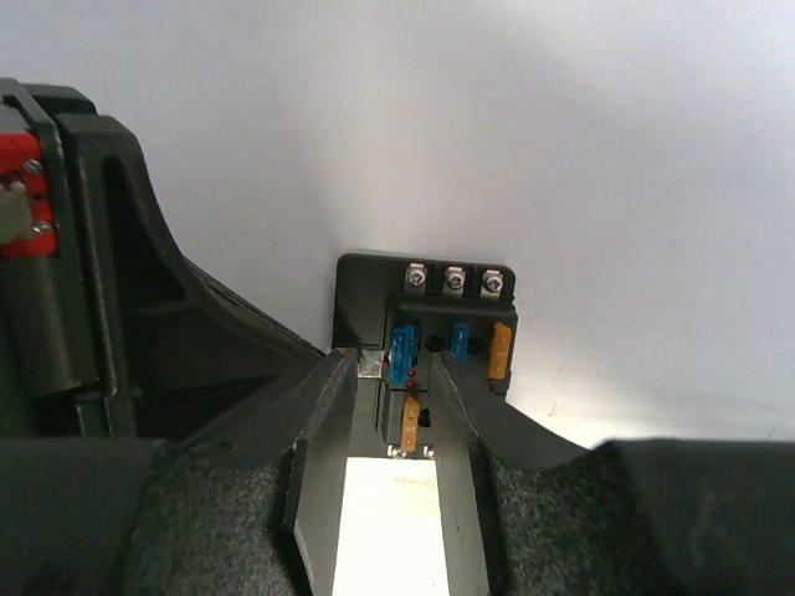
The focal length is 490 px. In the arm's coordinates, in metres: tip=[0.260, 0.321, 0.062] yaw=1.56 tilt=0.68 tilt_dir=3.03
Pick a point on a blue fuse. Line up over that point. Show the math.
Blue fuse: pixel (404, 335)
Going straight down, the gripper lands at: (378, 323)
Error right in the image ≈ 0.009 m
Error up in the image ≈ -0.001 m
Image right, in the arm's axes = (cos(yaw), sin(yaw)) = (cos(1.56), sin(1.56)) = (0.011, 1.000)
Image up, in the arm's axes = (-sin(yaw), cos(yaw)) = (-1.000, 0.011)
Move = error right * image right + error up * image up = 0.009 * (0.011, 1.000) + (-0.001) * (-1.000, 0.011) = (0.001, 0.009) m
New position = tip + move = (0.260, 0.321) + (0.001, 0.009) = (0.261, 0.330) m
Length of the move = sqrt(0.001^2 + 0.009^2) = 0.009 m
Already lined up (within 0.02 m)? 0.009 < 0.02, so yes
